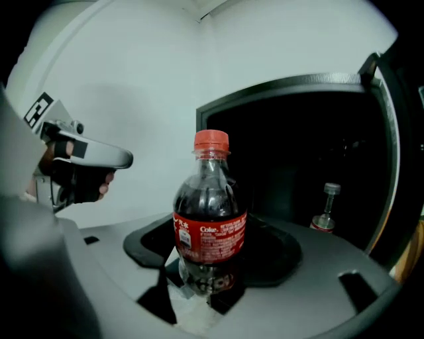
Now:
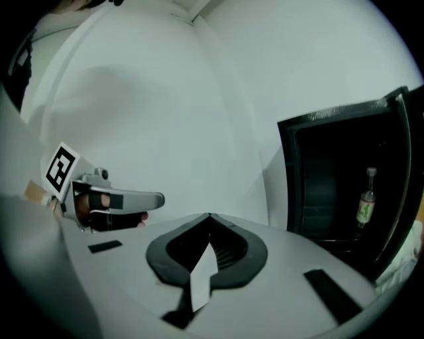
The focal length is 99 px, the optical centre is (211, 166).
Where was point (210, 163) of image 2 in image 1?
[161, 150]
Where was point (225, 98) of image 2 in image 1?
[199, 94]
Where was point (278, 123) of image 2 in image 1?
[197, 110]
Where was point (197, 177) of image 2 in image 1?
[144, 159]
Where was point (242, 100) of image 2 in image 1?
[211, 97]
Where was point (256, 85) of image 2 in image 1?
[228, 85]
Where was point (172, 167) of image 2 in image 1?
[122, 144]
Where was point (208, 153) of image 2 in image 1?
[162, 140]
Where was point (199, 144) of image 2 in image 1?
[155, 130]
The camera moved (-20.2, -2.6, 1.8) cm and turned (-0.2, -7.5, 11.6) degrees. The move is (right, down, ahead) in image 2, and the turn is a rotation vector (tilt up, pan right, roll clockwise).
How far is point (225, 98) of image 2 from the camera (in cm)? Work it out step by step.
Match in image 1: (199, 94)
Lens distortion: too large to triangulate
Estimated depth: about 59.7 cm
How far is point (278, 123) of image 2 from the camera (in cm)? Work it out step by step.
Match in image 1: (197, 110)
Lens distortion: too large to triangulate
Estimated depth: about 21.4 cm
